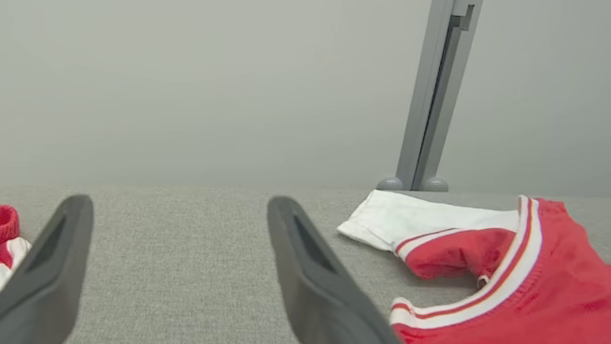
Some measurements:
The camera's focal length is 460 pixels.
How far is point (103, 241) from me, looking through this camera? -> Around 333 mm.
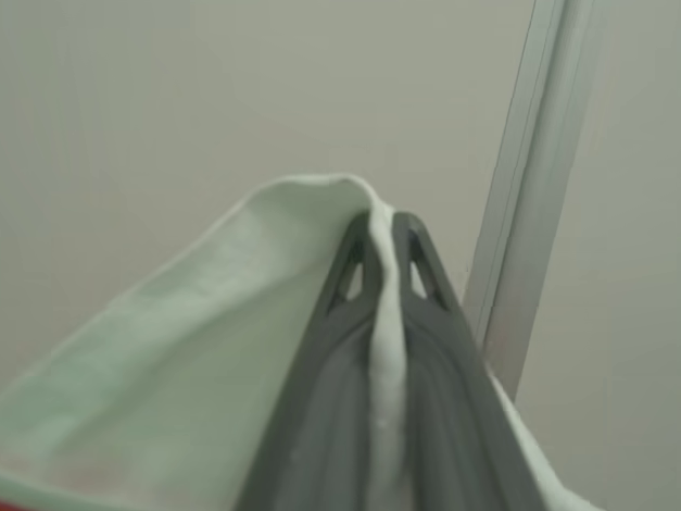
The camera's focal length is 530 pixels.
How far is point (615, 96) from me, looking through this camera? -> Around 414 mm.
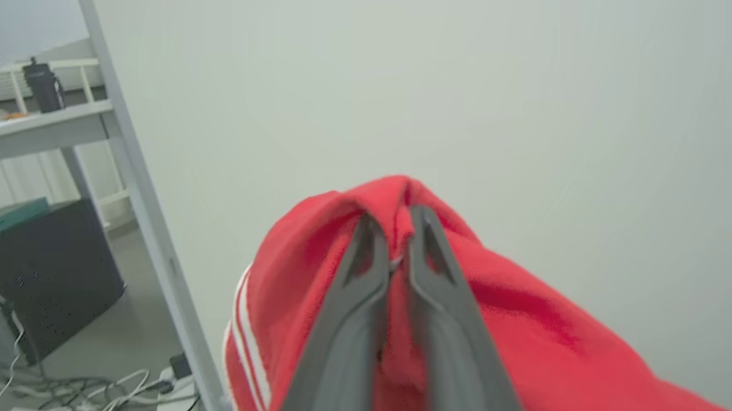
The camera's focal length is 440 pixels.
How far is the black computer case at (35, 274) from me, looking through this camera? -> Around 1538 mm.
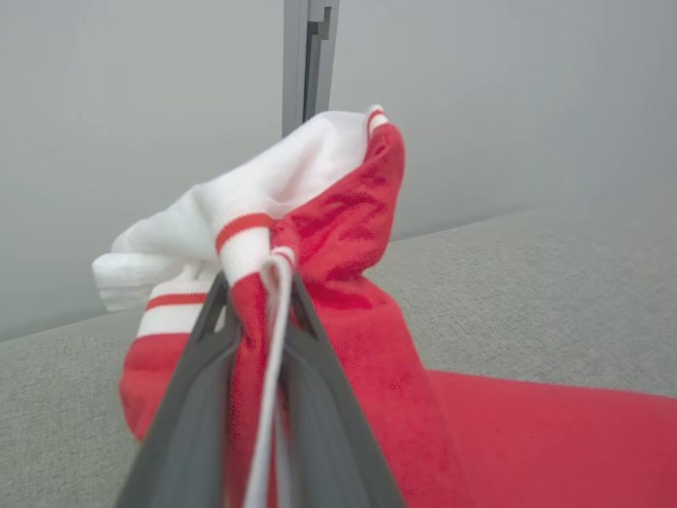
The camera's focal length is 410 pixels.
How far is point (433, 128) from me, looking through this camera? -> Around 618 mm.
